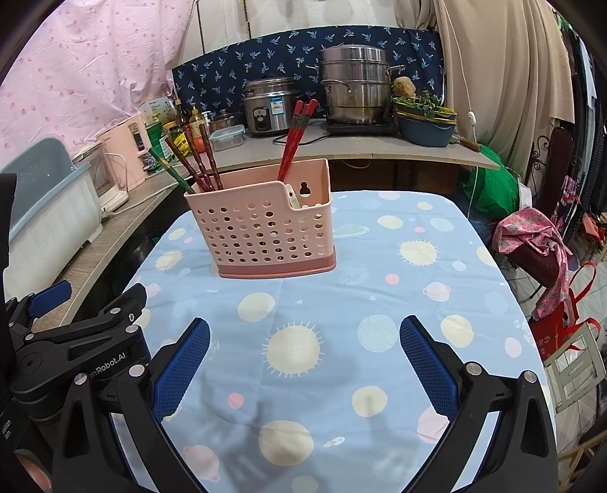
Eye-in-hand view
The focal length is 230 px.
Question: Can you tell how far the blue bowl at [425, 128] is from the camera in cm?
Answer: 63.8 centimetres

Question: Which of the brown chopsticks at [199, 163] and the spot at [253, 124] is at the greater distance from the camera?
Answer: The spot at [253, 124]

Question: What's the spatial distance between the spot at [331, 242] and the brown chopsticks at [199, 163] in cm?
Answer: 22.3 centimetres

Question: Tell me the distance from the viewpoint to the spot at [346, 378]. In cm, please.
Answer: 22.0 centimetres

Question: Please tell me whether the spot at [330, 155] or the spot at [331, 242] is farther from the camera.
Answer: The spot at [330, 155]

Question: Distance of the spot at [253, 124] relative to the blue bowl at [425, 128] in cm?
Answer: 67.6 centimetres

